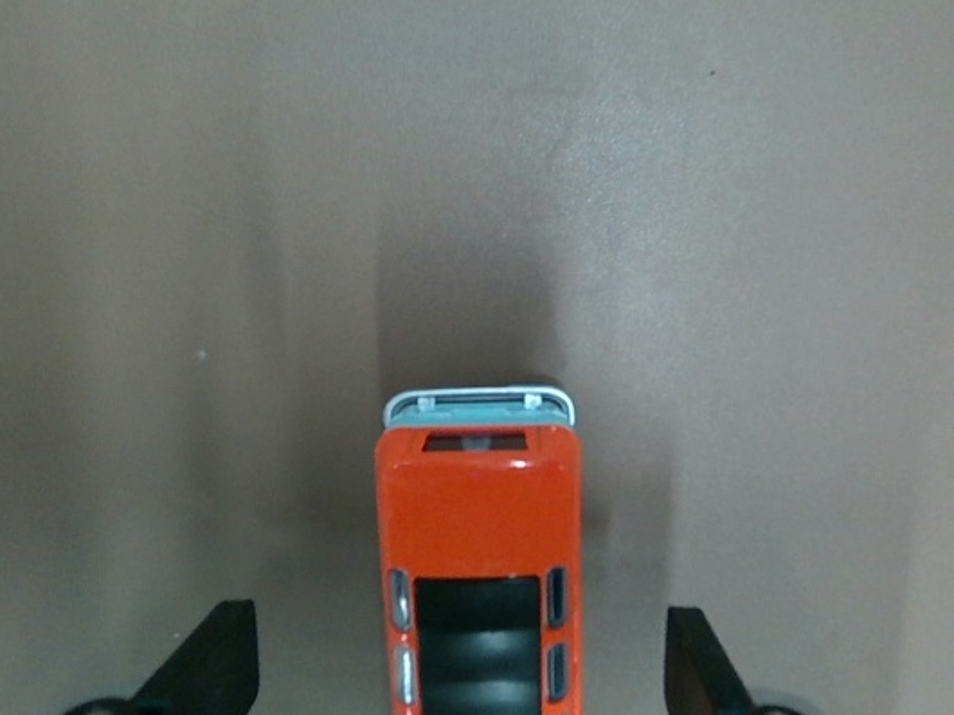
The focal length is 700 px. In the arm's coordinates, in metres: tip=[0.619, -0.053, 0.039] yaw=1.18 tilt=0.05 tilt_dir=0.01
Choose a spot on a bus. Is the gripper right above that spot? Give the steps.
Bus: at (479, 620)
Spot straight below the gripper: (467, 623)
Gap right in the picture: about 0.004 m
Gap up in the picture: about 0.007 m
Picture right, in the arm's axes = (cos(yaw), sin(yaw)) = (cos(1.18), sin(1.18)) = (0.381, 0.925)
Picture up, in the arm's axes = (-sin(yaw), cos(yaw)) = (-0.925, 0.381)
Move = gap right * picture right + gap up * picture up = 0.004 * (0.381, 0.925) + 0.007 * (-0.925, 0.381) = (-0.005, 0.006) m
New position = tip + move = (0.619, -0.053) + (-0.005, 0.006) = (0.614, -0.047) m
Distance to move = sqrt((-0.005)^2 + 0.006^2) = 0.008 m
Lined up (within 0.02 m)? 0.008 < 0.02, so yes
